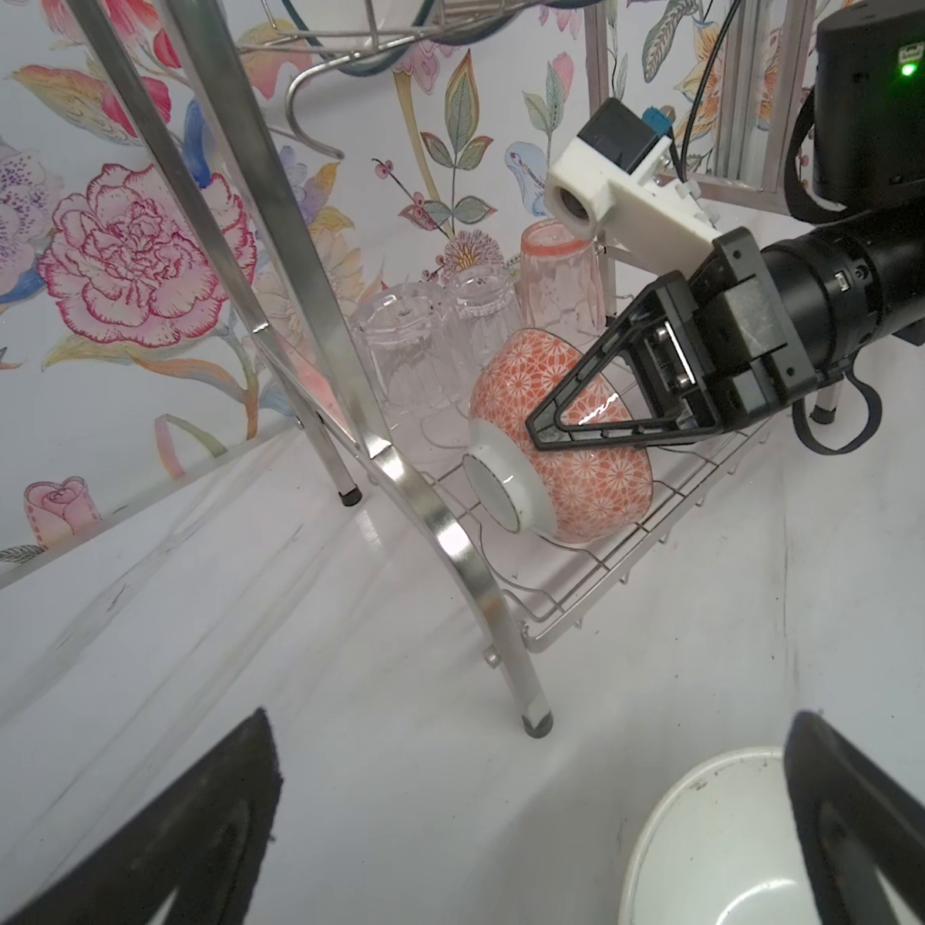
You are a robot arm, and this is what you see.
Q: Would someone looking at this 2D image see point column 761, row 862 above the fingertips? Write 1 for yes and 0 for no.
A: 0
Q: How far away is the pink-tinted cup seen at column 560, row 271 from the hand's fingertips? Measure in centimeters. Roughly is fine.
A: 36 cm
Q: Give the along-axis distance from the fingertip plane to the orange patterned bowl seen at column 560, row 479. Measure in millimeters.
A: 145 mm
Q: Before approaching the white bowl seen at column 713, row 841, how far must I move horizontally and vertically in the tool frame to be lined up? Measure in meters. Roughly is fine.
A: right by 0.07 m, then down by 0.13 m
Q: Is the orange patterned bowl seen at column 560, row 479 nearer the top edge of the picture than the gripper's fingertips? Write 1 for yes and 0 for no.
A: 1
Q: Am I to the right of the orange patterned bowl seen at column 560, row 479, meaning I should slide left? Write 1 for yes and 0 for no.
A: 0
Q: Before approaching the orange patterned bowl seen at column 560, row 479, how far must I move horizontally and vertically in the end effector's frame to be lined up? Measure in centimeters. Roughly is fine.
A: right by 2 cm, then down by 3 cm
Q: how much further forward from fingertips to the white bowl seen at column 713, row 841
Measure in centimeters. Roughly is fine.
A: 5 cm
